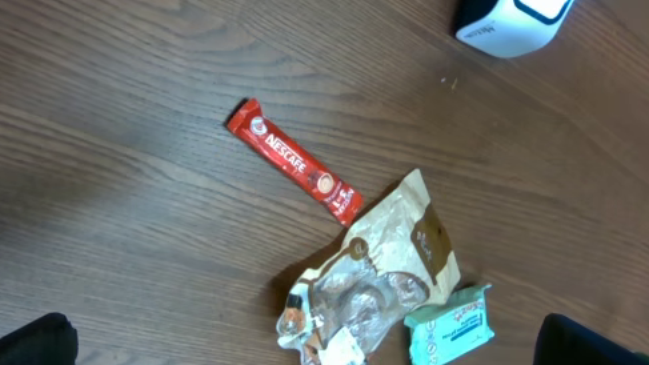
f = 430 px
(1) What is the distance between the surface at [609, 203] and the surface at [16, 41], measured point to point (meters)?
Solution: 0.741 meters
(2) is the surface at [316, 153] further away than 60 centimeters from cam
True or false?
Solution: false
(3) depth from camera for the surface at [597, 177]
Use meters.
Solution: Roughly 0.632 meters from the viewpoint.
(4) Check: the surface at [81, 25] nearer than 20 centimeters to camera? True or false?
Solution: false
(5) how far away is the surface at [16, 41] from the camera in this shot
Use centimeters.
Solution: Approximately 28.3 centimeters.
